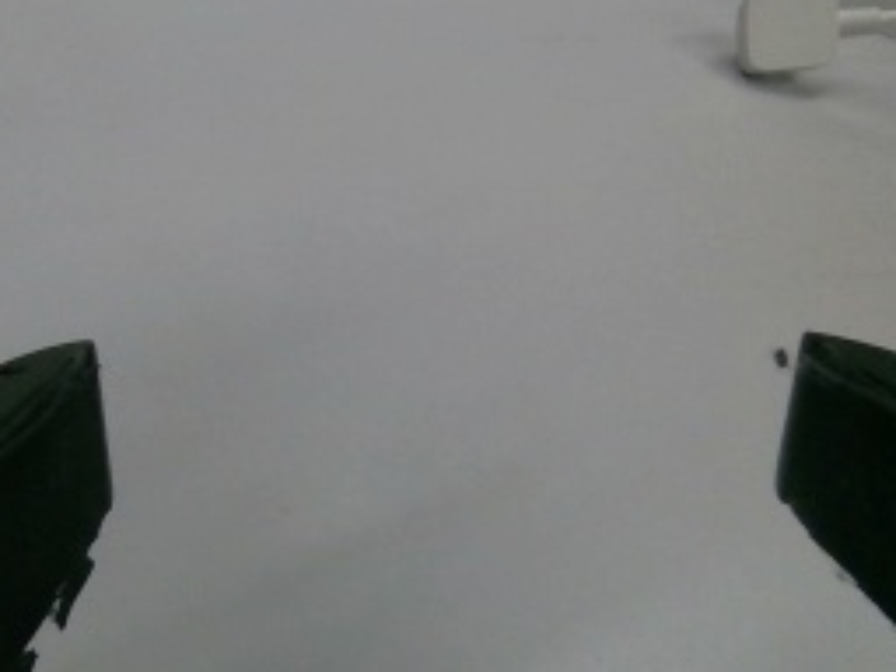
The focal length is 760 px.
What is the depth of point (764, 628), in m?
0.164
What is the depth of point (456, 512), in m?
0.174
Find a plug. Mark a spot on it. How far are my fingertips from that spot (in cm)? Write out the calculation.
Where the fingertips would meet: pixel (429, 376), depth ~ 11.4 cm
Plug: pixel (789, 8), depth ~ 31.7 cm
Forward = object depth - fingertip depth = 31.7 - 11.4 = 20.3 cm
Right of the fingertips ~ 16.9 cm
Down from the fingertips ~ -14.1 cm
Straight-line distance = sqrt(forward**2 + right**2 + down**2) = sqrt(20.3**2 + 16.9**2 + (-14.1)**2) = 29.9 cm
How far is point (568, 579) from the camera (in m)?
0.166
